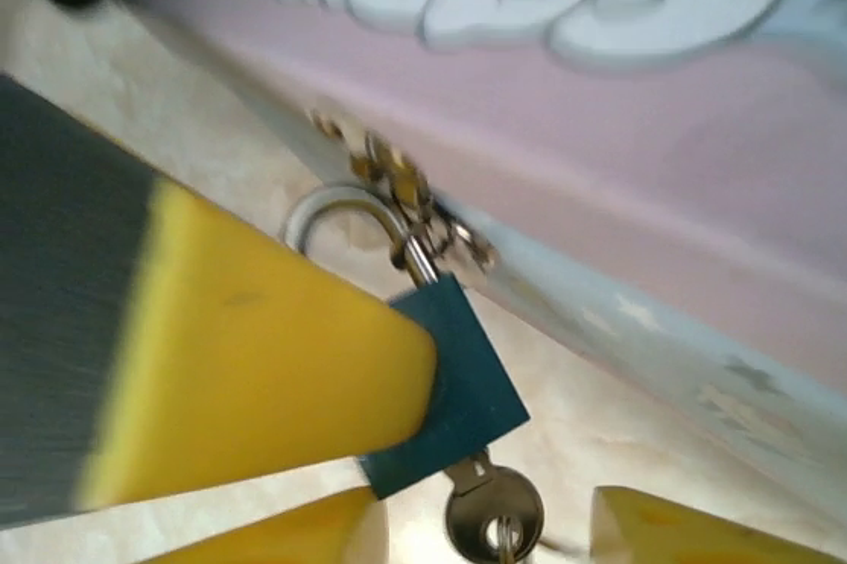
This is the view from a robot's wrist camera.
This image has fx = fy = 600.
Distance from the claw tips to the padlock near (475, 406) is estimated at 2 centimetres.
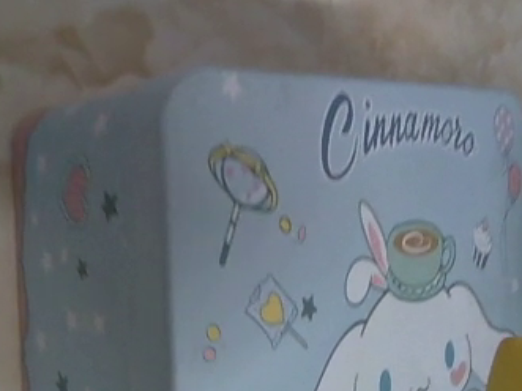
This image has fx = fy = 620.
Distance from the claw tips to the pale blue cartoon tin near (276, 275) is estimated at 5 centimetres.
